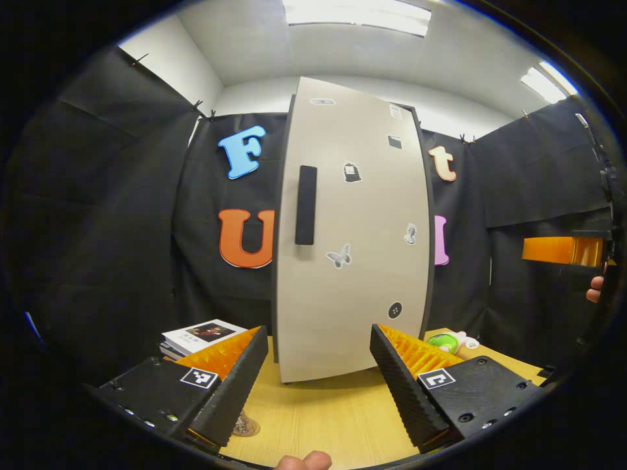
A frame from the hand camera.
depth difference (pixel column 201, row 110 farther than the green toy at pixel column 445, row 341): 44.3 centimetres
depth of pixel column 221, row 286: 81.7 centimetres
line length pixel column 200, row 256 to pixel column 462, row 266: 125.0 centimetres
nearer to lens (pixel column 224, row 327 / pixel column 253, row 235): Pixel column 224, row 327
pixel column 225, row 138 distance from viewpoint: 93.7 centimetres
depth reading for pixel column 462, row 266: 84.5 centimetres
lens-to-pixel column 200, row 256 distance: 82.5 centimetres
